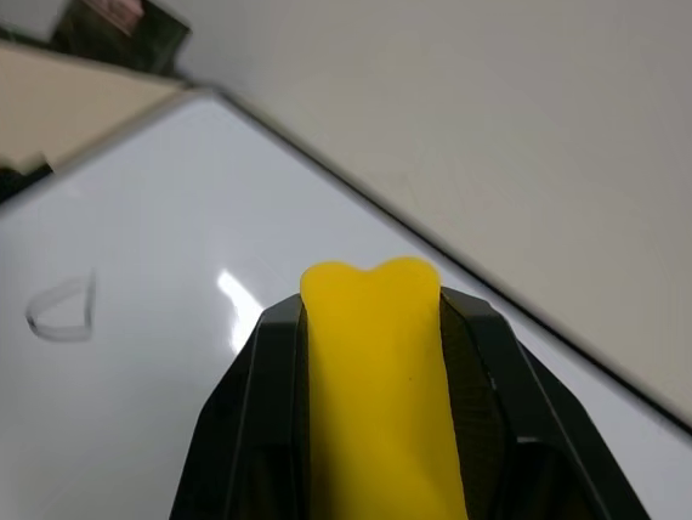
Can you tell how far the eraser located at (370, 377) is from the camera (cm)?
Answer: 9.0 centimetres
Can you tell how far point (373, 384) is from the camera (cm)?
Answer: 8.9 centimetres
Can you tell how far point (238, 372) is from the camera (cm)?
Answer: 7.3 centimetres
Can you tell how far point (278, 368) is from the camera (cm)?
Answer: 7.1 centimetres
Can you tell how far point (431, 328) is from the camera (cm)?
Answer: 9.6 centimetres
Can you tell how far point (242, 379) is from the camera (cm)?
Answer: 7.1 centimetres
